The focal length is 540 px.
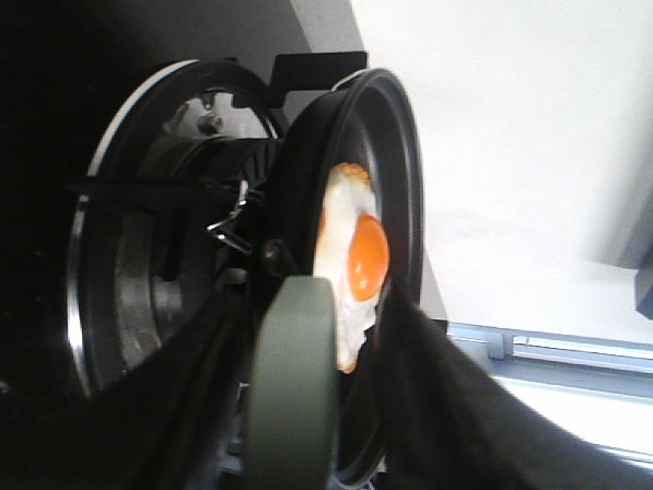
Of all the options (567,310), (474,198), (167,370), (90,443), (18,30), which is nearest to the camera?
(90,443)

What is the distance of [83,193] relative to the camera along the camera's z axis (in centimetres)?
16.4

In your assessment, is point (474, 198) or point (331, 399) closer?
point (331, 399)

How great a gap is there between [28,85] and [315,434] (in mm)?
139

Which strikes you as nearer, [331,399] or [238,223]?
[331,399]

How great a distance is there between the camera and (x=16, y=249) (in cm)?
16.2

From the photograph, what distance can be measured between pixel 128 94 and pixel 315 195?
92 mm

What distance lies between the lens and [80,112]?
0.180 m

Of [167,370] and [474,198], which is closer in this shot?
[167,370]

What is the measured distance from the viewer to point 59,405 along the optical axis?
0.184 metres

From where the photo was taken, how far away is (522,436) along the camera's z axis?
0.071m

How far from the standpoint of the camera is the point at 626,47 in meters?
0.412

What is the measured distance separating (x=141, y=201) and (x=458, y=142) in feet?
1.516

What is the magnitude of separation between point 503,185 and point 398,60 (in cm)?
22.0

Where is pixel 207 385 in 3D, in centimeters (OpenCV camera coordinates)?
(-1.9, 2.3, 8.9)

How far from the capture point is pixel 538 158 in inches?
22.25

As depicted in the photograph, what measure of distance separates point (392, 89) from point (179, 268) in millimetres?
117

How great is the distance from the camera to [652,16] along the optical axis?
383 mm

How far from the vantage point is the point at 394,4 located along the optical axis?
42.4cm

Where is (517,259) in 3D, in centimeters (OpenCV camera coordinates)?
(28.5, 2.1, 81.0)

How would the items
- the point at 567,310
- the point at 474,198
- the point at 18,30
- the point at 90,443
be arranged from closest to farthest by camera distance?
the point at 90,443 < the point at 18,30 < the point at 474,198 < the point at 567,310

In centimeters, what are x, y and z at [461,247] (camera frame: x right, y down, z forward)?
(20.0, 0.4, 80.6)

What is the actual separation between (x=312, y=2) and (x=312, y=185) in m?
0.242
